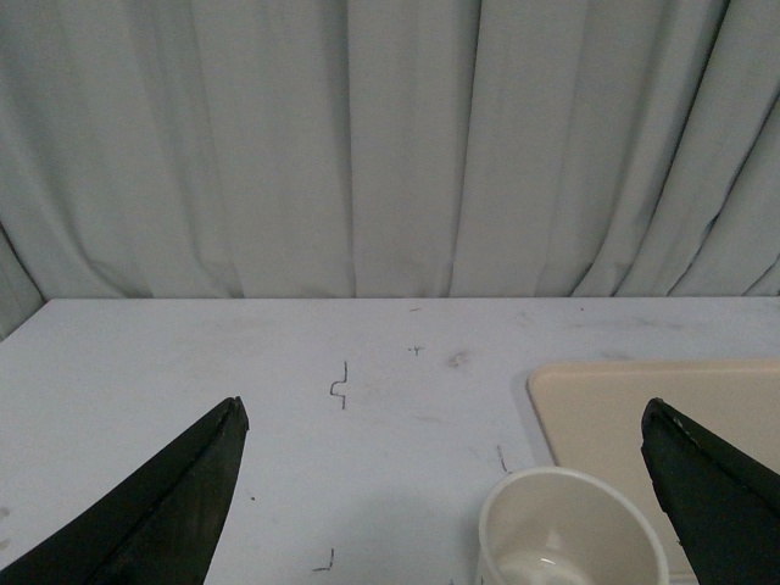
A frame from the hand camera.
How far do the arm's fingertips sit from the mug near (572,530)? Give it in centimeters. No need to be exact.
27 cm
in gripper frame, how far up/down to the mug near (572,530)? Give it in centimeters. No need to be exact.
22 cm down
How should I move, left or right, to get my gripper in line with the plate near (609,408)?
right
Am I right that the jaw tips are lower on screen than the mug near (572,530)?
no
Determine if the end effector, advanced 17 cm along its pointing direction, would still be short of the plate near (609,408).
yes
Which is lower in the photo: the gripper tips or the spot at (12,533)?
the spot at (12,533)
